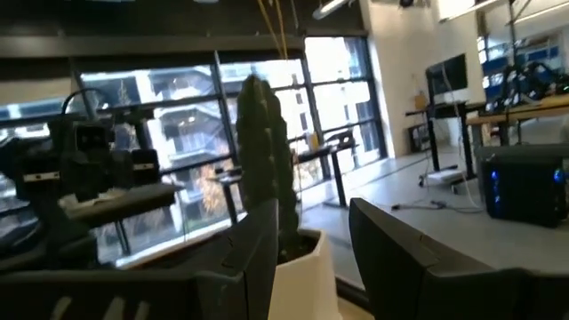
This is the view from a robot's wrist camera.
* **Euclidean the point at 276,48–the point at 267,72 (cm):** 35.7
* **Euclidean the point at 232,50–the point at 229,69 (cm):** 23.8
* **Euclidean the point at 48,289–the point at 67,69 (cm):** 359.6
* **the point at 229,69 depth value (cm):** 361.8
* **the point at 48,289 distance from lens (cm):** 3.5
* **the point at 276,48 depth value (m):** 3.876
